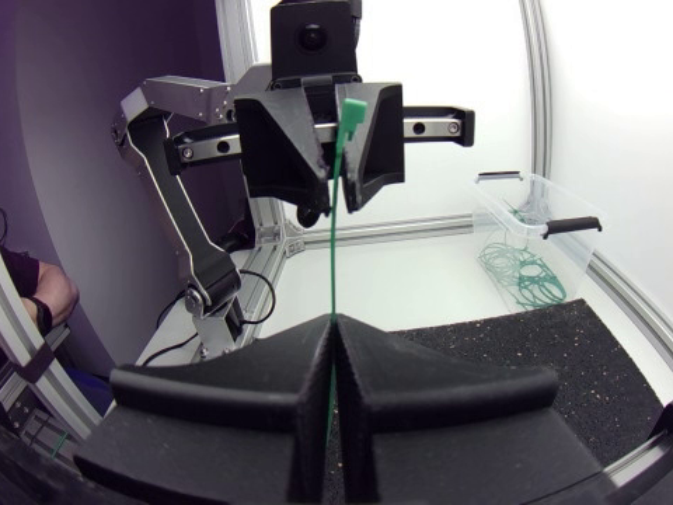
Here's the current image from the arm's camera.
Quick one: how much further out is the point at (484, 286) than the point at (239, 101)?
About 44.7 centimetres

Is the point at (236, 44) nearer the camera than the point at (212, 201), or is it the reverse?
The point at (236, 44)

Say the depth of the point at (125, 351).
About 136.4 centimetres

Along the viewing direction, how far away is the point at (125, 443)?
About 3.4 centimetres

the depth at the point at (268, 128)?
About 12.9 centimetres

